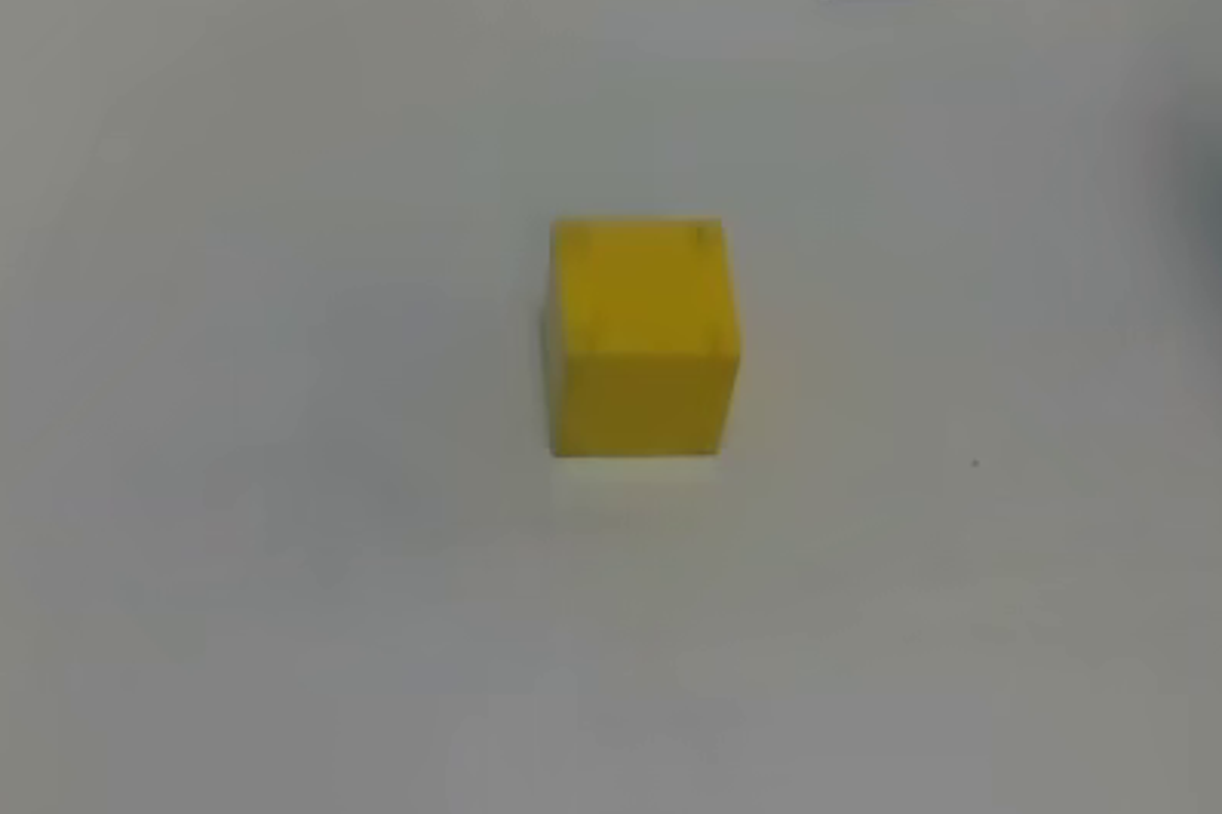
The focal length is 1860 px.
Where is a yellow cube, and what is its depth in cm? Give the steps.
Position in the image: (640, 336)
Edges: (644, 219), (644, 456)
Span in the image = 456 - 219 = 237 px
Real span: about 5.5 cm
Depth = focal length * real span / span in the image = 1860 * 5.5 / 237 = 43.2 cm
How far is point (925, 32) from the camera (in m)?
0.541
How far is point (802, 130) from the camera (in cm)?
51.4
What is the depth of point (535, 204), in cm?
49.0
